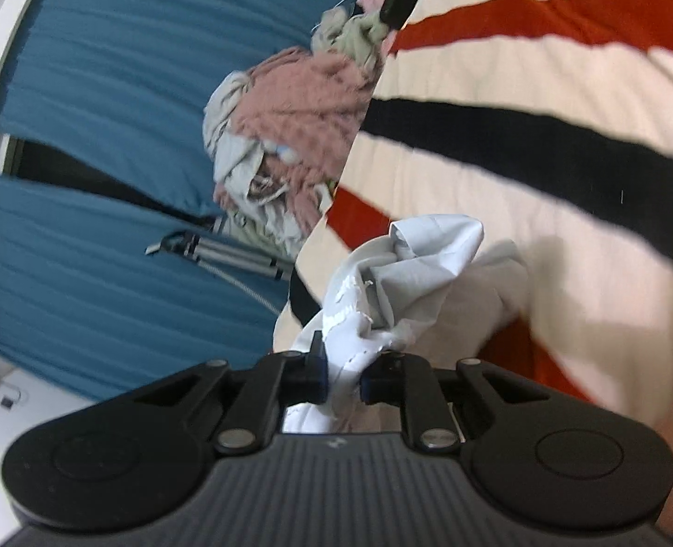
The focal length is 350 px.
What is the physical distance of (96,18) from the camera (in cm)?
103.1

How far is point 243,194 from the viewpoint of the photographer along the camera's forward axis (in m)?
1.220

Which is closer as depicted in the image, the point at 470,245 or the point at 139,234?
the point at 470,245

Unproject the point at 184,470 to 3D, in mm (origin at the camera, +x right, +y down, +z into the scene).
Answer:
(-27, 35, 49)

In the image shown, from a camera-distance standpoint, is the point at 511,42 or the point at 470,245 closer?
the point at 470,245

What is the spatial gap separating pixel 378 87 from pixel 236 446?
2.413 ft

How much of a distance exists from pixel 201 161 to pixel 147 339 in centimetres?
114.9

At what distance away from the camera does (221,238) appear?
1.642 metres

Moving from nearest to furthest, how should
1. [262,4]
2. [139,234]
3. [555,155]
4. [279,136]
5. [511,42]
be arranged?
1. [555,155]
2. [511,42]
3. [279,136]
4. [262,4]
5. [139,234]

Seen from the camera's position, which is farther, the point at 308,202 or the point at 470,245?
the point at 308,202

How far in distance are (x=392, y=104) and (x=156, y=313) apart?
1802 mm

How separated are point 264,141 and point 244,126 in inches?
3.61

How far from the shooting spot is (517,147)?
1.046 ft

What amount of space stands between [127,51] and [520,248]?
1805mm

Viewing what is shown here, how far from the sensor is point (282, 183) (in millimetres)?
1199

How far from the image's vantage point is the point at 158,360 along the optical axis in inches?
77.25

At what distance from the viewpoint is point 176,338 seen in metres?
1.933

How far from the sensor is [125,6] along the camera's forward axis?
1048mm

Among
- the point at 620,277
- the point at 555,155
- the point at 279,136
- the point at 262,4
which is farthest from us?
the point at 262,4

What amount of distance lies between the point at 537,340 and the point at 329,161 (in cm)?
92.9

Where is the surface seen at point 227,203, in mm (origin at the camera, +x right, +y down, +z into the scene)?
(-465, -292, 1394)

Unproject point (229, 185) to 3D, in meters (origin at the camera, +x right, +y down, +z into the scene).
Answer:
(-0.409, -0.333, 1.248)

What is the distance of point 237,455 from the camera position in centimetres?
5.6
